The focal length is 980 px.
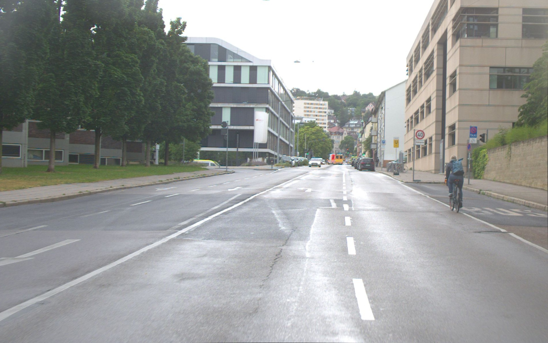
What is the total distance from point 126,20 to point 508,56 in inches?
1141

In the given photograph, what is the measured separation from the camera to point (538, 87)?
63.7m

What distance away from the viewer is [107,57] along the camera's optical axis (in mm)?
66637

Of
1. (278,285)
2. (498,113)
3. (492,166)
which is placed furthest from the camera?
(498,113)

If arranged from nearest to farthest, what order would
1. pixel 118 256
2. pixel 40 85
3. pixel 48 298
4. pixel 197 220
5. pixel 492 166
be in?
pixel 48 298, pixel 118 256, pixel 197 220, pixel 40 85, pixel 492 166

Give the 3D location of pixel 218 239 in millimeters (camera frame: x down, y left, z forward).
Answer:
(1268, 970, 17550)

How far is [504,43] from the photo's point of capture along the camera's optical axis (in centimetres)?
7463

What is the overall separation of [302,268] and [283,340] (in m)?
5.09

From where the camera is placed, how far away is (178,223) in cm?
2118

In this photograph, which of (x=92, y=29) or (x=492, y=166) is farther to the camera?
(x=492, y=166)

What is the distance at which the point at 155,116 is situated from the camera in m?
78.3

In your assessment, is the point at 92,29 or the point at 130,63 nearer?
the point at 92,29

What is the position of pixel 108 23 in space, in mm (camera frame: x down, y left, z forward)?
(-9906, 11280, 67371)

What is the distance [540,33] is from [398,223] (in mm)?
57470

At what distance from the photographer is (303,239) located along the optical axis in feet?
57.3

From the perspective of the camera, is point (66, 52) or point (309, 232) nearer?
point (309, 232)

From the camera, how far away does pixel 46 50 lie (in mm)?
47901

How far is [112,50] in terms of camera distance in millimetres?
67230

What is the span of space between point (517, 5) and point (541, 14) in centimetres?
193

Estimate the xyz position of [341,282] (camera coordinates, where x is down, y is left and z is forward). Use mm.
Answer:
(1365, -839, 11779)

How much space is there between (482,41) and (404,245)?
199 feet

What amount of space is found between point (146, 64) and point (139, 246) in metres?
53.6

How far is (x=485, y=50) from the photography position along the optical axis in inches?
2941
